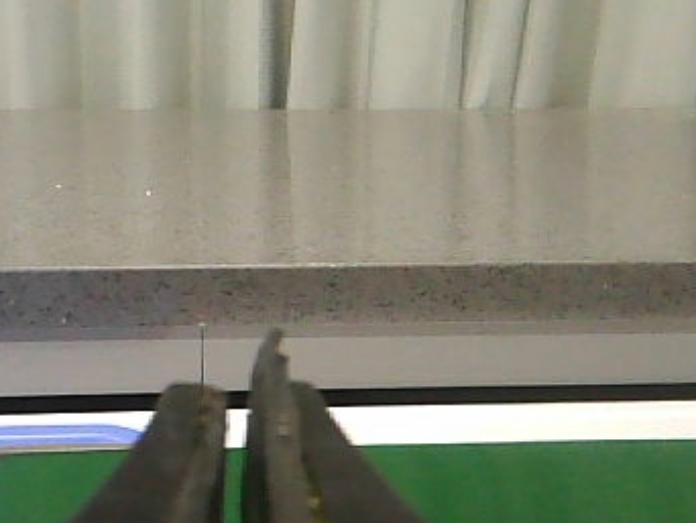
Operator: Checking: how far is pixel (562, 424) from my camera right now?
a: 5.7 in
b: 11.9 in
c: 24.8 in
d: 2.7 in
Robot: c
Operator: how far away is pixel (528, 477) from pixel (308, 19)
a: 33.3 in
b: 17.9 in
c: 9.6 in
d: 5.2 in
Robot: a
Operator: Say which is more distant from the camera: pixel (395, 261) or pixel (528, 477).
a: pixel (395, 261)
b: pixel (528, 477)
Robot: a
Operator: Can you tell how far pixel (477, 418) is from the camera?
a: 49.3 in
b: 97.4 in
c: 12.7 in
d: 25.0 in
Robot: d
